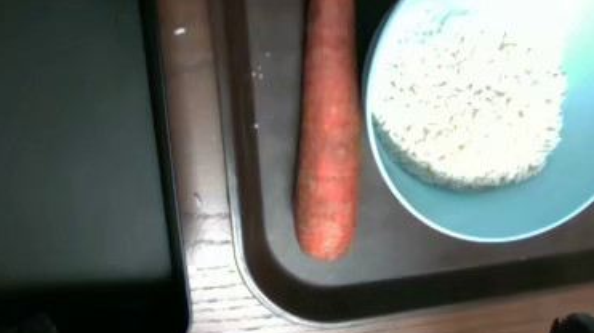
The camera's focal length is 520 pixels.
**Question:** Compare the spot at pixel column 426, row 96 with the spot at pixel column 538, row 280: which one is closer to the camera?
**Answer:** the spot at pixel column 426, row 96

**Question:** Next, the distance between the spot at pixel column 152, row 69 and the spot at pixel column 154, row 244.
**Answer:** 0.078 meters

**Question:** From this vantage point, how far off is the spot at pixel column 256, row 39?
**Answer:** 0.218 meters

**Question:** The spot at pixel column 256, row 39 to the spot at pixel column 497, row 112, how far?
**Answer:** 0.109 meters

**Question:** camera to the spot at pixel column 497, row 112 distance pls
**Answer:** 0.226 meters

**Question:** How far apart, point to point, are the spot at pixel column 426, row 96 and the spot at pixel column 540, row 106?
**Answer:** 0.053 meters

**Question:** What's the distance from my viewpoint to the spot at pixel column 152, row 69?
**Answer:** 0.214 meters

**Question:** Depth to the spot at pixel column 154, row 244, please.
**Answer:** 0.236 meters

